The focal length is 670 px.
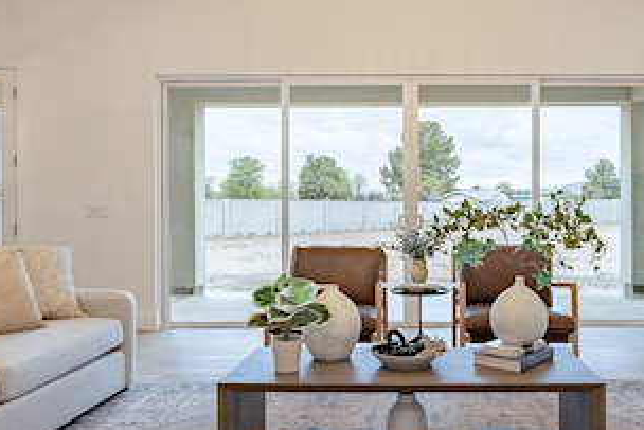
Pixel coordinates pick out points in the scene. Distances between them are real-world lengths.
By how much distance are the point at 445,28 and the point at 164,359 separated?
3541 mm

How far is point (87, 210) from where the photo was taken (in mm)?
6193

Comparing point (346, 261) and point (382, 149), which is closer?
point (346, 261)

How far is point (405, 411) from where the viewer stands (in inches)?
101

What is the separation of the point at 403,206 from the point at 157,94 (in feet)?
7.86

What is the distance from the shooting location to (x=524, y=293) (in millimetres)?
2617

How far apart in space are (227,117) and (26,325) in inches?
122

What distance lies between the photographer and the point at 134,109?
241 inches

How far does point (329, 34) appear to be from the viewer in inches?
232

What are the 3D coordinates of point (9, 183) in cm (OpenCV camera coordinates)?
(-270, -28, 629)

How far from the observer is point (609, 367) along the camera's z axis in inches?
169

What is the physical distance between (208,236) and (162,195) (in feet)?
1.77

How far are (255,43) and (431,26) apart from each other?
5.09ft

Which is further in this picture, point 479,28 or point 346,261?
point 479,28

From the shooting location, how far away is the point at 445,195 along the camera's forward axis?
5884 millimetres

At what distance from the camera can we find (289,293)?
2585mm

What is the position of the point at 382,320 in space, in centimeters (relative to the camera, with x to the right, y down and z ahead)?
(41, 69, 435)

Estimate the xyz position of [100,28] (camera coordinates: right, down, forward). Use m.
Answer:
(-1.90, -1.64, 6.16)

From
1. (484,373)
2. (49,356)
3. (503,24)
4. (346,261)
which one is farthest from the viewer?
(503,24)

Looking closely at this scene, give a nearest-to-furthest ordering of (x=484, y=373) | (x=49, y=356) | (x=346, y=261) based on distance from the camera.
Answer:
(x=484, y=373) → (x=49, y=356) → (x=346, y=261)

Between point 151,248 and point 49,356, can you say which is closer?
point 49,356

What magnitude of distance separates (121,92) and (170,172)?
31.7 inches

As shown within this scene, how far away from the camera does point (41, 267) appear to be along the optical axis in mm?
3902
